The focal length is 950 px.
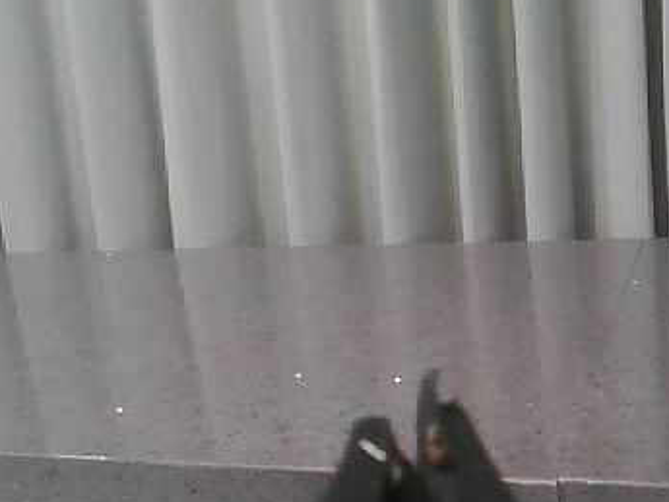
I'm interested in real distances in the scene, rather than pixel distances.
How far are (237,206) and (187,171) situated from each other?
0.084m

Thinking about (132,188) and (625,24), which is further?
(132,188)

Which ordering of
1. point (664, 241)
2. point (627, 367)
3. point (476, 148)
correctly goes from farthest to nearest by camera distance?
point (476, 148) → point (664, 241) → point (627, 367)

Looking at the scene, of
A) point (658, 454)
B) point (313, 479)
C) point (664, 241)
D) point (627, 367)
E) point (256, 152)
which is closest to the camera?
point (658, 454)

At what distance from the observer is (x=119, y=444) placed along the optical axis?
26.75 inches

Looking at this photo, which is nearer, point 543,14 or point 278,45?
point 543,14

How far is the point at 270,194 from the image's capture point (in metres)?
1.320

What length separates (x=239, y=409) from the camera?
71.2cm

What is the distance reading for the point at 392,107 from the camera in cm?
119.9

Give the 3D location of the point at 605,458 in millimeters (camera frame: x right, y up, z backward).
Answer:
(162, -124, -566)

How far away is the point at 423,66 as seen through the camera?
1197 millimetres

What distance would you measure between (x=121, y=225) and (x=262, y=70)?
32.5cm

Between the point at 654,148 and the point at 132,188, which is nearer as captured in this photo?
the point at 654,148

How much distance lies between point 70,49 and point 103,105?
8.6cm

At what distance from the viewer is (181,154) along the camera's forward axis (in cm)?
132.0

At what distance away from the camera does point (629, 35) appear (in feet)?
3.506

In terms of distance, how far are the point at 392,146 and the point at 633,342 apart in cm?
52.8

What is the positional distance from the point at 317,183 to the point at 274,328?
0.417 m

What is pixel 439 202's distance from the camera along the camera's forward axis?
1.242 metres

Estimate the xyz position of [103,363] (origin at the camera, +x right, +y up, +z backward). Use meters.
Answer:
(-0.202, -0.099, -0.860)

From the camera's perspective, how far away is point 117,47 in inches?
52.97

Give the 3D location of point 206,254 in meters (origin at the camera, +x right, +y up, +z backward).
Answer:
(-0.164, -0.005, -1.241)

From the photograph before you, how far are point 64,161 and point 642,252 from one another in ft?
2.815
